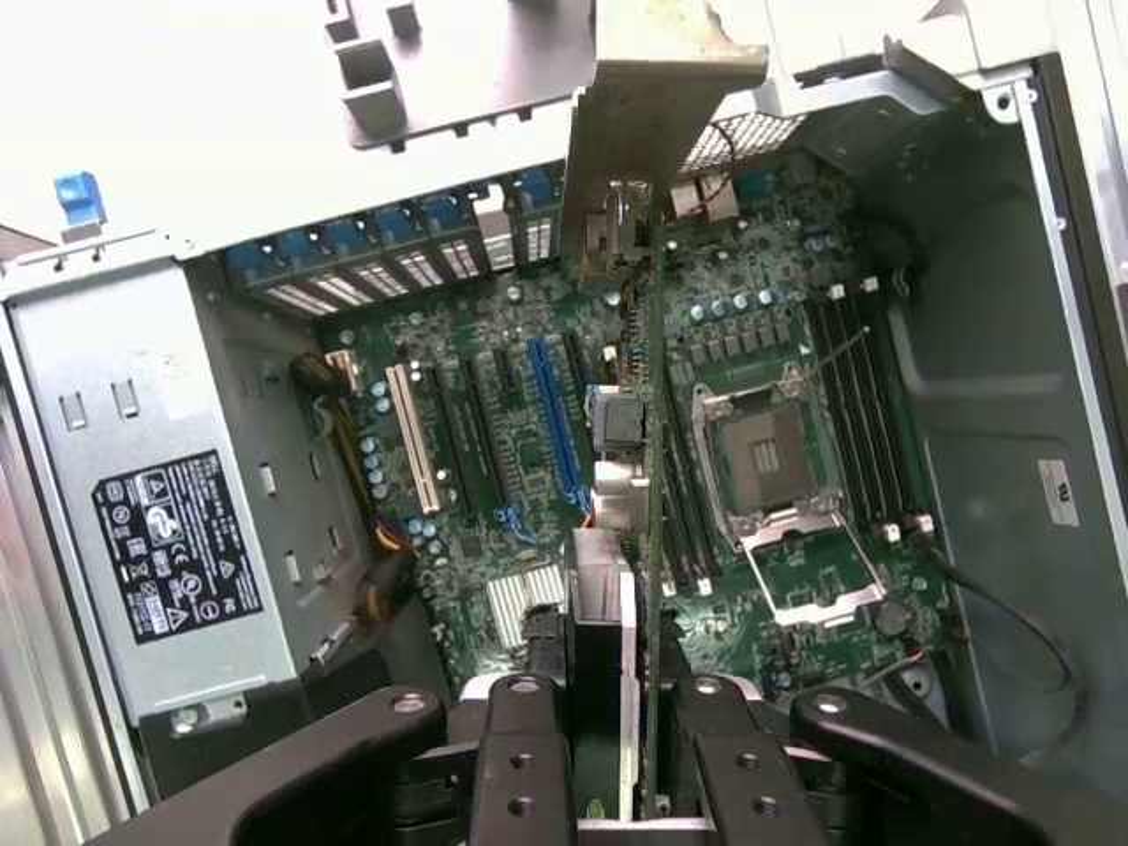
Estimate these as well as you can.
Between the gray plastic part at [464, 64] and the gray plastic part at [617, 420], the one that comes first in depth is the gray plastic part at [617, 420].
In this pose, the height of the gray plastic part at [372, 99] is 42 mm.
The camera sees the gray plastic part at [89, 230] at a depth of 260 mm.
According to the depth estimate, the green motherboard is 406 mm from the camera.
